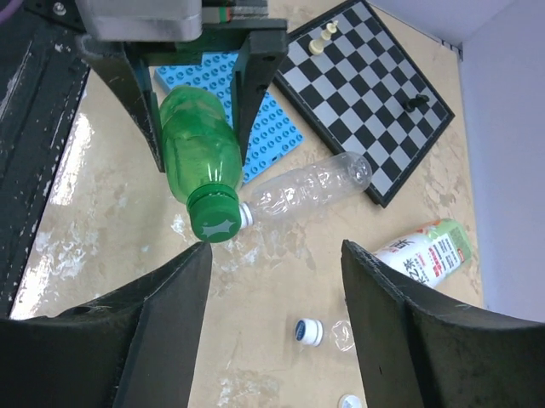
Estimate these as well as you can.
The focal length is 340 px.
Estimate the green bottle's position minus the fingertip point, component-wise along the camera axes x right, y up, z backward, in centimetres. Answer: [-4.9, 5.7, -6.9]
